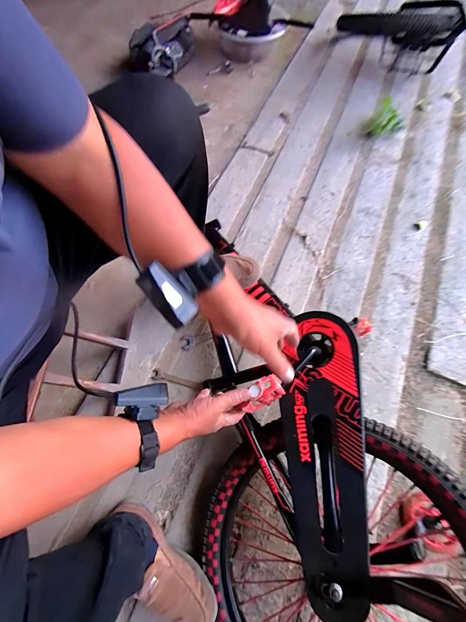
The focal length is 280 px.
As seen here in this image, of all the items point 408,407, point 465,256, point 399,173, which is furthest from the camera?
point 399,173

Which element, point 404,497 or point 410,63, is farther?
point 410,63

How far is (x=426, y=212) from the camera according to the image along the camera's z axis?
36.72 inches

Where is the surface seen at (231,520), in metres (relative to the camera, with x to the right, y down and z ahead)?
(-0.003, 0.403, 0.544)

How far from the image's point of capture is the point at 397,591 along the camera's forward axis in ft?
1.287

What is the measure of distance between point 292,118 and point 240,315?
1109mm

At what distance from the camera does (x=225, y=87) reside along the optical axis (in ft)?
3.996

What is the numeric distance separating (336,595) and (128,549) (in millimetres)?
321

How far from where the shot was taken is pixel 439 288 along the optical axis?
825mm

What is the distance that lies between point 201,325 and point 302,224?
0.464 m

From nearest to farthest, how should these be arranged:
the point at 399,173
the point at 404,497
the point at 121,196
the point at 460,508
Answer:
the point at 121,196 → the point at 460,508 → the point at 404,497 → the point at 399,173

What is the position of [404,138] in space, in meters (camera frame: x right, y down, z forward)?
(0.625, -0.626, 1.039)

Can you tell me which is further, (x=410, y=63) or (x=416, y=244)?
(x=410, y=63)

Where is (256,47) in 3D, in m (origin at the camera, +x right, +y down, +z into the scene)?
(0.099, -1.114, 1.210)

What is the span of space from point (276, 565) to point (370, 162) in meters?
1.213

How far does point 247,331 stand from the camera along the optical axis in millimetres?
346

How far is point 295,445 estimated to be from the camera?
52.9 centimetres

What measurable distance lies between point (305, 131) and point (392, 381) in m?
0.952

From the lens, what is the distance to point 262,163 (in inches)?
40.16

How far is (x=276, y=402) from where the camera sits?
2.267ft

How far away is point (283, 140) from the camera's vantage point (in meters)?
1.066

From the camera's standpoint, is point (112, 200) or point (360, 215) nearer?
point (112, 200)

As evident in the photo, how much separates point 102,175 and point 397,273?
2.801ft
